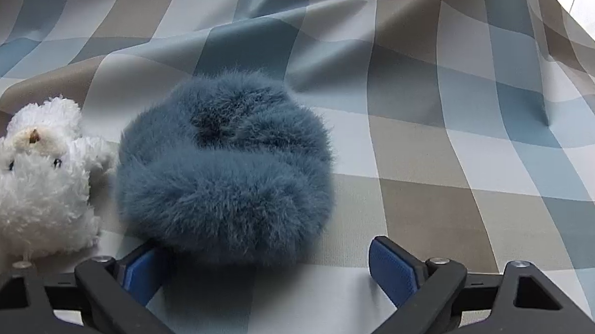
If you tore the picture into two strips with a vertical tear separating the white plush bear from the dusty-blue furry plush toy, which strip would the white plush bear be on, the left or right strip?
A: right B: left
B
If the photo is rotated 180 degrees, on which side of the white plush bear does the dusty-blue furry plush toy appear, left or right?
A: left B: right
A
